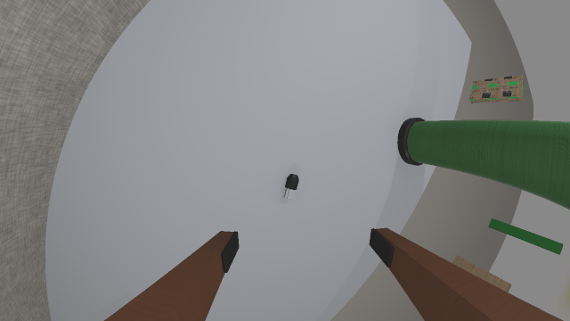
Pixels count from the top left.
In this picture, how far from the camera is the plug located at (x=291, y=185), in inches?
11.2 in
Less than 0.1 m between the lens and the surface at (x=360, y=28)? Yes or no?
No
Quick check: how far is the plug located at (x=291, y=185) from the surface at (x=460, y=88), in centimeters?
50.6 cm
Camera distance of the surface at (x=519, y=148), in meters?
0.107 m
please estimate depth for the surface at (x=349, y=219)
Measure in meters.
0.331 m
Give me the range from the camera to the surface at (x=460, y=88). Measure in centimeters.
37.9 cm
